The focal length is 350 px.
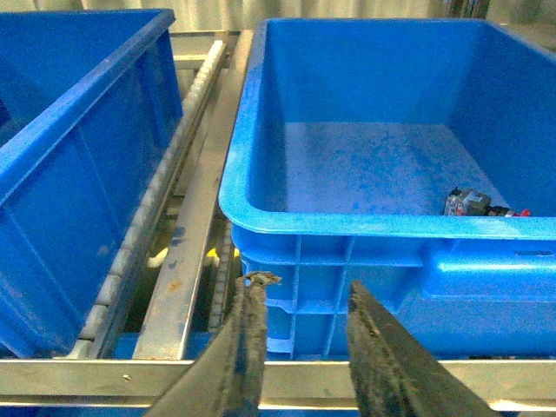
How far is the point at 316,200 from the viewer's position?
17.73 inches

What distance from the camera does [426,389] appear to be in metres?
0.06

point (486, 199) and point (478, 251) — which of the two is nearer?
point (478, 251)

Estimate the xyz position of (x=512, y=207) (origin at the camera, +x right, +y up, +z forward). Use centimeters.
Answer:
(29.0, 0.6, 42.3)

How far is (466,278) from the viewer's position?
0.564ft

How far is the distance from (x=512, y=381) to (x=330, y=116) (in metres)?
0.46

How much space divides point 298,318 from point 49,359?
202 millimetres

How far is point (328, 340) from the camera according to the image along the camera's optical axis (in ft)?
0.83

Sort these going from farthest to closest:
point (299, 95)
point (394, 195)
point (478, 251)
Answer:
point (299, 95) > point (394, 195) > point (478, 251)

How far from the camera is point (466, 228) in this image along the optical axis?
0.16 m

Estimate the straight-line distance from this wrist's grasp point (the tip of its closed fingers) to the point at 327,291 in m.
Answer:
0.12

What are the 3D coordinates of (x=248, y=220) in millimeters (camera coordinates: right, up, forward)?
(-14, -4, 170)

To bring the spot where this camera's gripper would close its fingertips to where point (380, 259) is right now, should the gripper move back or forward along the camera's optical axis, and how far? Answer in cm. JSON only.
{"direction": "forward", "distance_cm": 8.1}

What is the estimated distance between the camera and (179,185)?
500 millimetres

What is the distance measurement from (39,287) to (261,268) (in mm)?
178

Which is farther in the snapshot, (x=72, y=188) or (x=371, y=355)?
(x=72, y=188)

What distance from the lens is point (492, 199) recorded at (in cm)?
44.0

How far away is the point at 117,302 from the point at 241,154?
223mm

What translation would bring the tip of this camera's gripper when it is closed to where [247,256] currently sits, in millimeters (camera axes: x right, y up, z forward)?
(-24, -2, 89)

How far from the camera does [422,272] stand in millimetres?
181

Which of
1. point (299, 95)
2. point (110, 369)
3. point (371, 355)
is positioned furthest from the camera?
point (299, 95)

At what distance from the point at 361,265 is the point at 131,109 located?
344 millimetres

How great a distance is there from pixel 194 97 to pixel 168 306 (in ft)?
1.59

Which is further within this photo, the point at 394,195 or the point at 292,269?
the point at 394,195

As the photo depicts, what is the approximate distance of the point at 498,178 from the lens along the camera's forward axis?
1.490 feet

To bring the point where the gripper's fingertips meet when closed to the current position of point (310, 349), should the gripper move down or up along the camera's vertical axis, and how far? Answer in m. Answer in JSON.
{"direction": "down", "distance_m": 0.085}

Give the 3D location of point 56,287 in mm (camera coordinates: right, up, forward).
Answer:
(-174, -60, 270)
